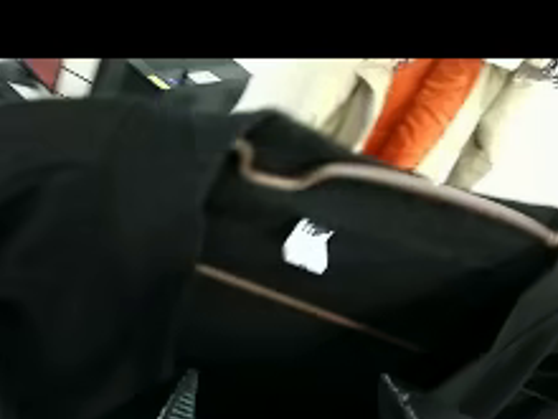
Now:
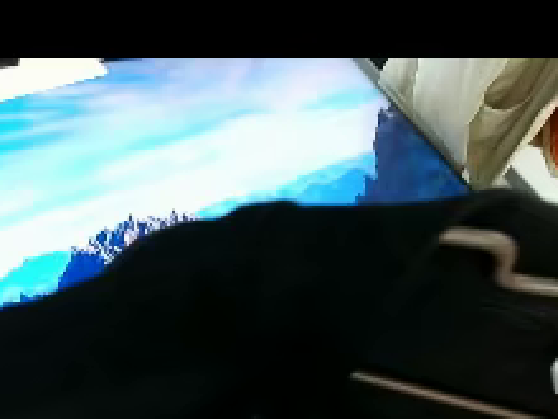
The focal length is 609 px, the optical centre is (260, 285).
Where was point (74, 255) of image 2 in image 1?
out of view
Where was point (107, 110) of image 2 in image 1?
out of view
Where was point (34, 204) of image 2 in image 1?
out of view
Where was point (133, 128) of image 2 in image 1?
out of view
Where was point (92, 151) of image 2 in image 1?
out of view
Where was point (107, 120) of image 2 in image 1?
out of view
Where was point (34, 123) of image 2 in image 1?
out of view
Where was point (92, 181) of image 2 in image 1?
out of view
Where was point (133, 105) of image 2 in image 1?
out of view
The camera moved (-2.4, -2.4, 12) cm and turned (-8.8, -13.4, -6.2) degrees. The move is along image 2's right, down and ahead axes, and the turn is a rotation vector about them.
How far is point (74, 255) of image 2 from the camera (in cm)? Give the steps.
Same point in image 1: out of view, so can't triangulate
Depth: about 64.4 cm
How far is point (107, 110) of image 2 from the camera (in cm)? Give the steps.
Same point in image 1: out of view, so can't triangulate
Depth: about 79.3 cm
